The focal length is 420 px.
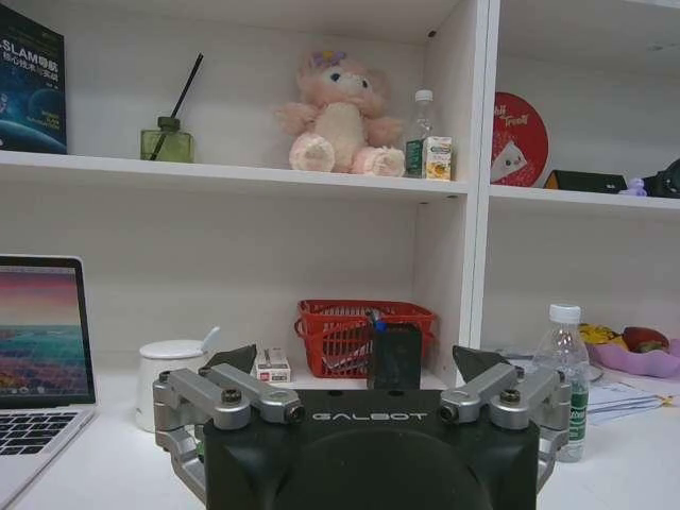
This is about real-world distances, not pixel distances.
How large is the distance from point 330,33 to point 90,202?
0.584m

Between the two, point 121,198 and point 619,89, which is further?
point 619,89

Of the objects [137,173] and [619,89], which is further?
[619,89]

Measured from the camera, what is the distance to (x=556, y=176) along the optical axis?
2.768 feet

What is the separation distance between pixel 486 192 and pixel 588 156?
46.5 centimetres

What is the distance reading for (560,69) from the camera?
36.47 inches

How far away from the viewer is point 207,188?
2.423 ft

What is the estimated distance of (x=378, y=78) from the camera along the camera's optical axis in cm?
81.8

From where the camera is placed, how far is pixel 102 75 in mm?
789

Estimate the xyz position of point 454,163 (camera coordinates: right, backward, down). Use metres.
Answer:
(0.205, -0.716, -0.164)

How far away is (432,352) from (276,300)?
1.074 ft

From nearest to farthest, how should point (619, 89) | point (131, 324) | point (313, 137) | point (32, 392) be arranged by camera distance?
1. point (32, 392)
2. point (313, 137)
3. point (131, 324)
4. point (619, 89)

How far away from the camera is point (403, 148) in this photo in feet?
2.619

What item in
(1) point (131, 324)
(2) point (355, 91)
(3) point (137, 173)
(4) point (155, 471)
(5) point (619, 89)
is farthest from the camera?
(5) point (619, 89)

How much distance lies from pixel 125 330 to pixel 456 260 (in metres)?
0.646

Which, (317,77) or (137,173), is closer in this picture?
(137,173)

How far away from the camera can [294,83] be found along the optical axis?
33.23 inches

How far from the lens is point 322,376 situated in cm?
72.2

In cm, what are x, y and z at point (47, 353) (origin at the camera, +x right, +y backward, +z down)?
(-35.2, -50.4, 11.7)

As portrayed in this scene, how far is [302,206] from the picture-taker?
85.9 cm

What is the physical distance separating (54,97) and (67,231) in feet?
0.806

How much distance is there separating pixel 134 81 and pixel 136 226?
28.2 centimetres

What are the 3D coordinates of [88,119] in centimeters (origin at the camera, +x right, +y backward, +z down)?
(-47.2, -78.9, -26.6)
